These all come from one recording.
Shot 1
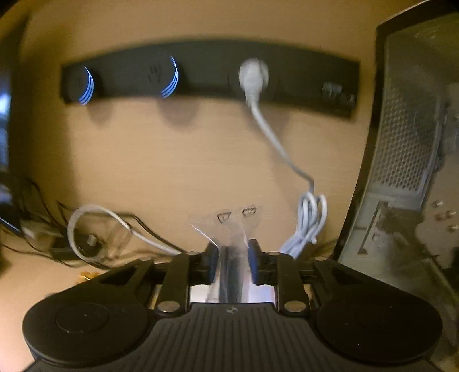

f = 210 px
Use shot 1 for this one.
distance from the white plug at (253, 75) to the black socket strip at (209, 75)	8 cm.
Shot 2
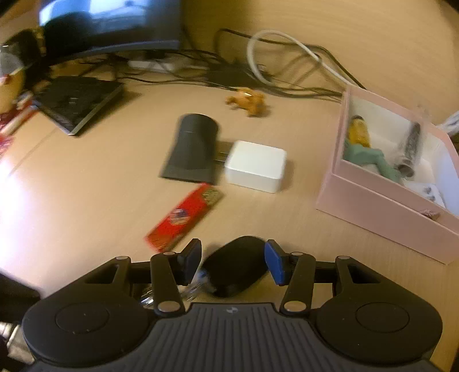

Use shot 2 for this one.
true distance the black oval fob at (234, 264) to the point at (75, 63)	83 cm.
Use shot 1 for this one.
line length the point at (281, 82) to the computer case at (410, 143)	17 cm.
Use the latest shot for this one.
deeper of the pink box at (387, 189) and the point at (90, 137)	The point at (90, 137).
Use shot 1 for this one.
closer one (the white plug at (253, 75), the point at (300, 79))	The white plug at (253, 75).
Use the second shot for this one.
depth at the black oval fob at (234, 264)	15 cm.
